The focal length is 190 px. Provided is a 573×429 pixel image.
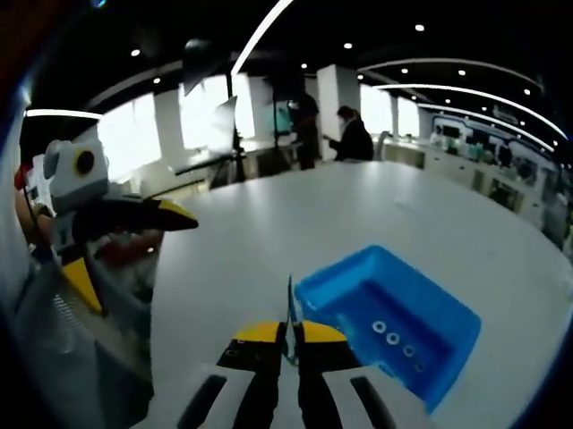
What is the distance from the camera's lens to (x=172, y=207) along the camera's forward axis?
0.166 m

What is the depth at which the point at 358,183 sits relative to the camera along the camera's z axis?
60.4 centimetres

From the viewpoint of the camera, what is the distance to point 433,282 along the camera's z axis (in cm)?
14.7

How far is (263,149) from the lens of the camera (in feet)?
6.353

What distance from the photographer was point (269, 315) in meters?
0.206

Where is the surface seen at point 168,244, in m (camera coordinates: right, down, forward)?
(-0.266, 0.035, 0.358)

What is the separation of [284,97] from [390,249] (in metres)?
1.864

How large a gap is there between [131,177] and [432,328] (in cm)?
505.8

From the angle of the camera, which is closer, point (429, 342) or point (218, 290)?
point (429, 342)

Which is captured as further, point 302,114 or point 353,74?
point 353,74

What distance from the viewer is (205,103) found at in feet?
10.545

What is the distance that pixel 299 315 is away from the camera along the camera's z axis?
8.00 inches

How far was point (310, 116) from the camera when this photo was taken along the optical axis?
2.180m

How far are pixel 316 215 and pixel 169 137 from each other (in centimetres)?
439.7

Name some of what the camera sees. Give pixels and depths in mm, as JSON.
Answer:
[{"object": "blue container", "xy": [390, 318], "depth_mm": 177}, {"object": "white table", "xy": [233, 241], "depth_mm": 351}]

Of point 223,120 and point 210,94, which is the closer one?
point 223,120

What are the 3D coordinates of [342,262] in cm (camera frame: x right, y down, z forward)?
(5.9, 3.7, 20.1)

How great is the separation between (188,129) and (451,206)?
14.881 ft
